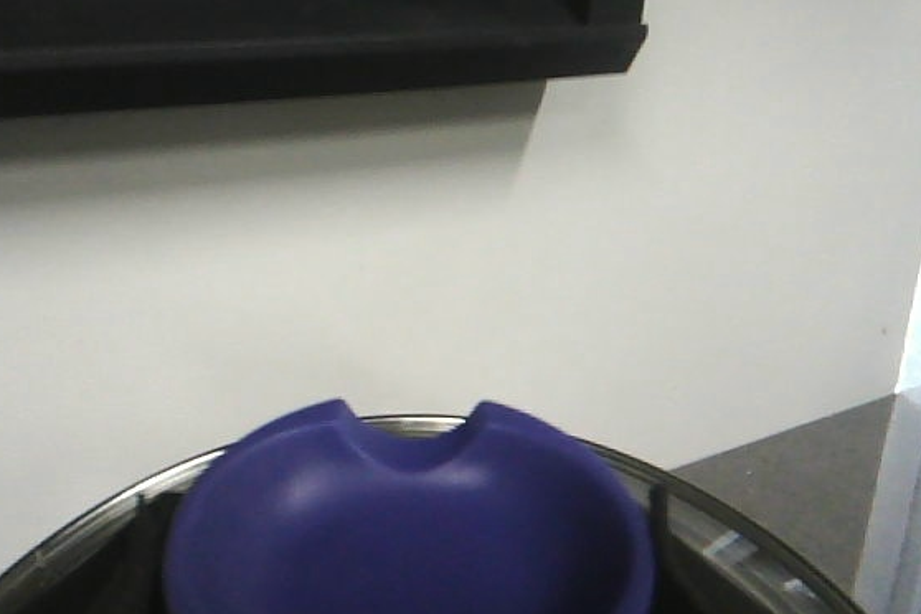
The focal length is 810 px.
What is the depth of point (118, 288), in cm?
39.1
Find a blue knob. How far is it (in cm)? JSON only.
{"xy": [396, 593], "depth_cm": 9.8}
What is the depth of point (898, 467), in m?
0.61
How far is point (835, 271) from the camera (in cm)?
64.0
